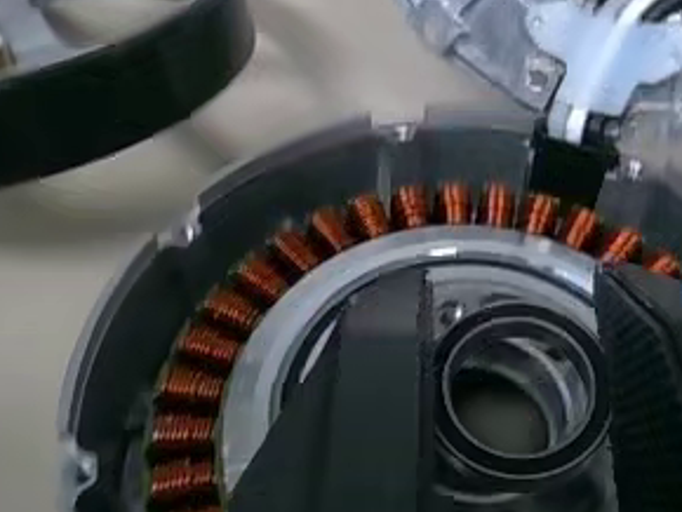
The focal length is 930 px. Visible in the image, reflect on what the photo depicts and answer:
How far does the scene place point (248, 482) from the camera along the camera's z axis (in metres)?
0.07

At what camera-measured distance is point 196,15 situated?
0.448ft

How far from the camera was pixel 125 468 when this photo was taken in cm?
10.8

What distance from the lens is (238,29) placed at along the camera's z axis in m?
0.15

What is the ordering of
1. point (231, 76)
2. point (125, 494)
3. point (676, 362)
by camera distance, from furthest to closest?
point (231, 76) > point (125, 494) > point (676, 362)

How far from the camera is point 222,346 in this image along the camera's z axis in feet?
0.39

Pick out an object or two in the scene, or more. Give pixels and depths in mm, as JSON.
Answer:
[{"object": "copper-wound housing", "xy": [186, 433], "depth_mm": 111}]

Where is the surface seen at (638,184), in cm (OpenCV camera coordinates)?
(4.3, -1.0, 13.0)

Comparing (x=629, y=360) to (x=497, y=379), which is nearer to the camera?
(x=629, y=360)

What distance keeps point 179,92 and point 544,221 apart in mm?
56

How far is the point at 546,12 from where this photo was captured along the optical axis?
129mm

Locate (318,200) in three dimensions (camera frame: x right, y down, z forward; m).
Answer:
(-0.003, -0.008, 0.131)

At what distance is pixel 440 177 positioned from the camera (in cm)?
13.7

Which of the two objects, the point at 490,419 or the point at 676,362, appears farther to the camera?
the point at 490,419

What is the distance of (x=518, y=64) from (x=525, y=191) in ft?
0.06

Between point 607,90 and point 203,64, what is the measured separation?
0.195 ft

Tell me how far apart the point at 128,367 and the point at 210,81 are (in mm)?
48

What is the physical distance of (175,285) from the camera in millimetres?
121
